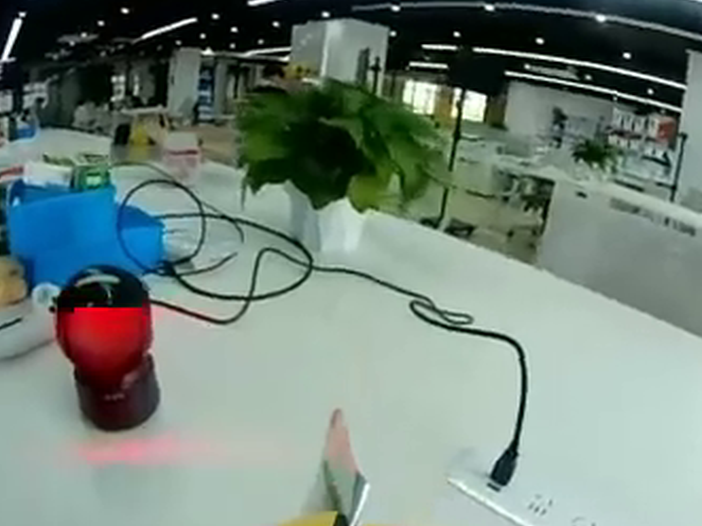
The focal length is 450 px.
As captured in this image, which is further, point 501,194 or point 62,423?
point 501,194

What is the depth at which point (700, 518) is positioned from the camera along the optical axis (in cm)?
26.8

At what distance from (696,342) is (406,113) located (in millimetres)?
648

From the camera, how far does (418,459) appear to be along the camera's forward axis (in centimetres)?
35.5

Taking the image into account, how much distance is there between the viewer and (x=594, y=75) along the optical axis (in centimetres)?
472.4

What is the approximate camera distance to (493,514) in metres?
0.298

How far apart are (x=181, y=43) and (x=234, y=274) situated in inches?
253.93

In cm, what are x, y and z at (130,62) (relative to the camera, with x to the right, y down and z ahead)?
(-336.0, -312.4, 578.7)

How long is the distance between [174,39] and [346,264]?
6.499 metres

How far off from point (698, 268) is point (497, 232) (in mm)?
3465

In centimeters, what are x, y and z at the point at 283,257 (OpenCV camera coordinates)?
(-11.6, -1.0, 76.7)

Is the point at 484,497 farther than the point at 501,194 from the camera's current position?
No

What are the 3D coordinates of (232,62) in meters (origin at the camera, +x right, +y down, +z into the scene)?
(-1.664, -2.829, 5.704)

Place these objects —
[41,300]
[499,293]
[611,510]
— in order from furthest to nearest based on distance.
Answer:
[499,293] → [41,300] → [611,510]

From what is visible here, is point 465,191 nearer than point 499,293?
No

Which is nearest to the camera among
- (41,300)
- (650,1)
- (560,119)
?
(41,300)

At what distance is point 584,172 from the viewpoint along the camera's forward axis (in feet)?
9.975

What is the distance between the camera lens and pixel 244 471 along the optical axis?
1.060 feet

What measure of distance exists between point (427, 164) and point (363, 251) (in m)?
0.216

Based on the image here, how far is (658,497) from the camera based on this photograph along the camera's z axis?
0.301 m

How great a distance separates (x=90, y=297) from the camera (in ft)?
1.032

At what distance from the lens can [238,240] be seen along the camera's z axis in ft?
2.727

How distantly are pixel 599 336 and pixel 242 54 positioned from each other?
20.477 ft
